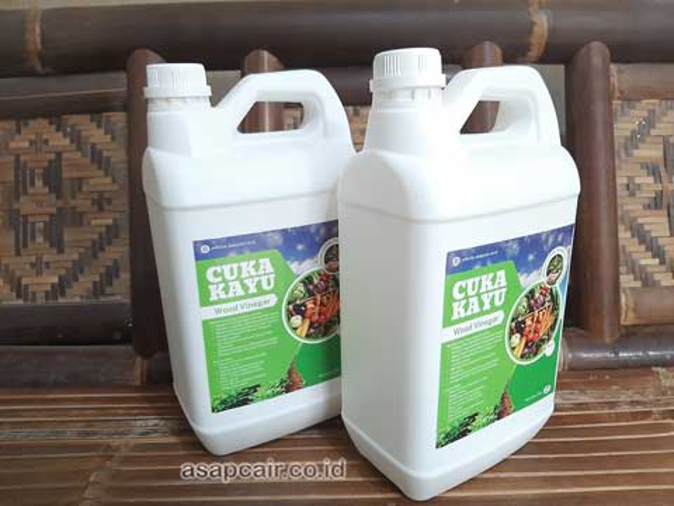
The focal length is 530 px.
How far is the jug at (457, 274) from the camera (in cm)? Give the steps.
Edge pixels: (474, 67), (423, 500)
Physical size: about 34.4 cm
Size in the image = sqrt((474 - 423)^2 + (500 - 67)^2) = 436 px
Depth = focal length * physical size / size in the image = 530 * 34.4 / 436 = 41.8 cm
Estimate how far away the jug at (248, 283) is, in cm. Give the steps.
Edge pixels: (250, 74), (238, 449)
Physical size: about 33.3 cm
Size in the image = sqrt((250 - 238)^2 + (449 - 74)^2) = 375 px
Depth = focal length * physical size / size in the image = 530 * 33.3 / 375 = 47.1 cm
